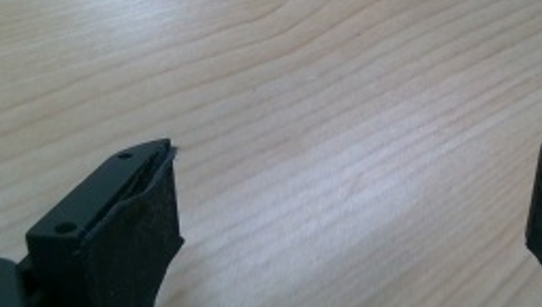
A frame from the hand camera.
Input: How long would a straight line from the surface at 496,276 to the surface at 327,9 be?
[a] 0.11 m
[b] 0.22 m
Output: a
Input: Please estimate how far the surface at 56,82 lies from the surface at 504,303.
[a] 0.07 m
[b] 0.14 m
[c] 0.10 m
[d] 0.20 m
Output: b
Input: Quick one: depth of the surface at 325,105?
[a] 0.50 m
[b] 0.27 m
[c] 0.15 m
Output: c
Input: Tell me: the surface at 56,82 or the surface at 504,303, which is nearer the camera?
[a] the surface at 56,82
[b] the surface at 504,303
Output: b
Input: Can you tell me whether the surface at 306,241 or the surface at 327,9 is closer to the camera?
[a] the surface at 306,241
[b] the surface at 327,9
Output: a
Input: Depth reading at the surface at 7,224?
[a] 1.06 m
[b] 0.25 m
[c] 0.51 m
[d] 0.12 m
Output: d
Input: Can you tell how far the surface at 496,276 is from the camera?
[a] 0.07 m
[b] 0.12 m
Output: b
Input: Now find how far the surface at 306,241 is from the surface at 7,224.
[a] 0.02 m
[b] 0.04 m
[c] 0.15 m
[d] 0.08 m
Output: d
